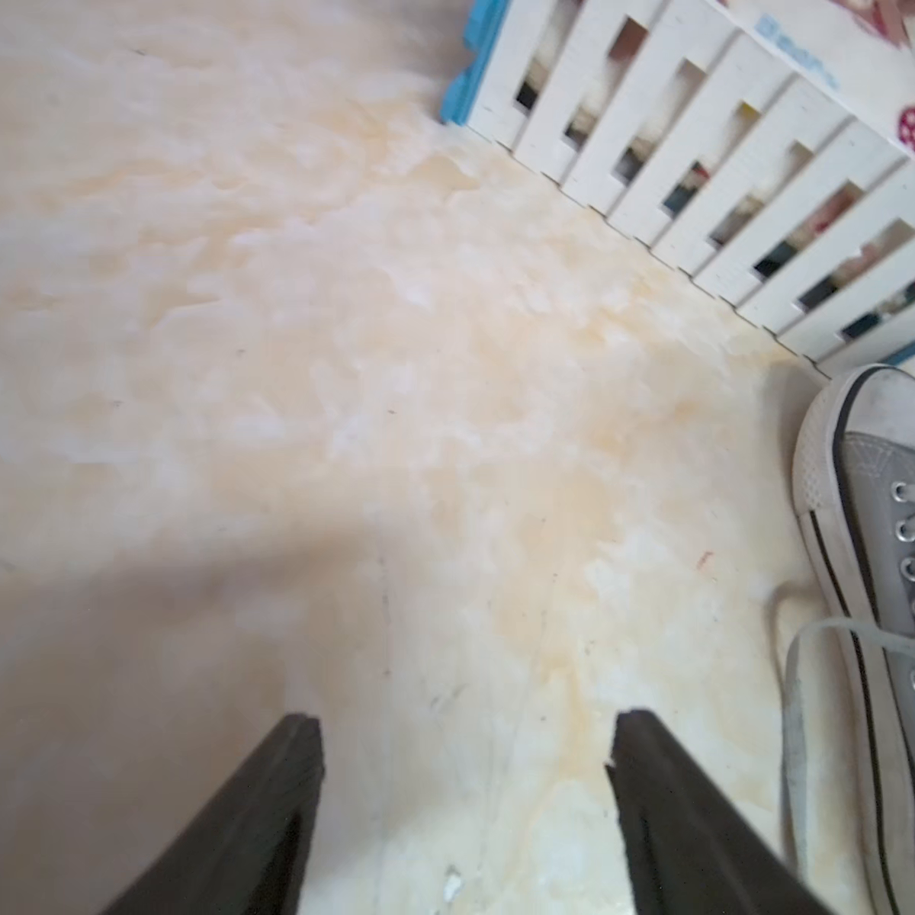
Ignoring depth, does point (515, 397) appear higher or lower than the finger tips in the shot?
higher
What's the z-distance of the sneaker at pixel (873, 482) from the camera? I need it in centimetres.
23.9
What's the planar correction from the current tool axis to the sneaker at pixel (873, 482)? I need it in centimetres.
right 19.1 and down 3.2
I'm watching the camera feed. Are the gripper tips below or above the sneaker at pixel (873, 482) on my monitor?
below
